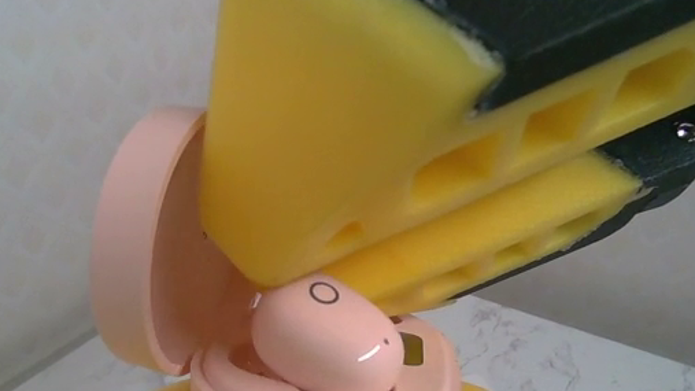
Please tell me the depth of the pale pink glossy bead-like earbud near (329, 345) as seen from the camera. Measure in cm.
That's 6.4 cm.

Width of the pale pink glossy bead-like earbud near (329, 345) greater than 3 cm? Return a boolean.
false

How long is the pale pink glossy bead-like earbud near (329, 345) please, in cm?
I'd say 2.0 cm.

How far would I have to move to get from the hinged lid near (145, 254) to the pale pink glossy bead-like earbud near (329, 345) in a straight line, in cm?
Approximately 2.4 cm.

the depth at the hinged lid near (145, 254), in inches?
It's roughly 2.4 in from the lens.

